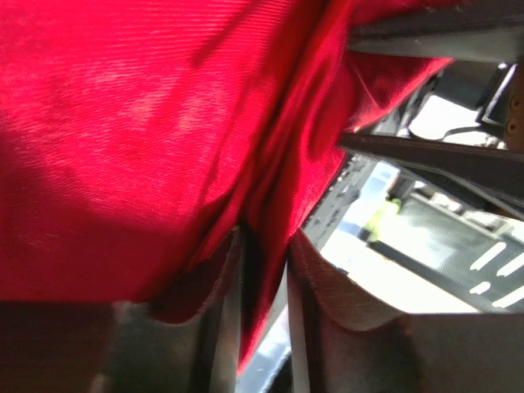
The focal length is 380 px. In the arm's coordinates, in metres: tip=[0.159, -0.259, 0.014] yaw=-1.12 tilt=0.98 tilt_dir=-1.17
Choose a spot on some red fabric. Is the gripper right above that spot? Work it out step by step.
Red fabric: pixel (123, 105)
Spot straight below the gripper: (253, 227)
Error right in the image ≈ -0.030 m
Error up in the image ≈ 0.080 m
Image right, in the arm's axes = (cos(yaw), sin(yaw)) = (cos(-1.12), sin(-1.12)) = (0.436, -0.900)
Image up, in the arm's axes = (-sin(yaw), cos(yaw)) = (0.900, 0.436)
Move = error right × image right + error up × image up = -0.030 × (0.436, -0.900) + 0.080 × (0.900, 0.436) = (0.059, 0.062) m
New position = tip + move = (0.159, -0.259) + (0.059, 0.062) = (0.218, -0.197) m
Length of the move = √(0.059² + 0.062²) = 0.086 m
Lined up (within 0.02 m)? 0.086 ≥ 0.02, so no
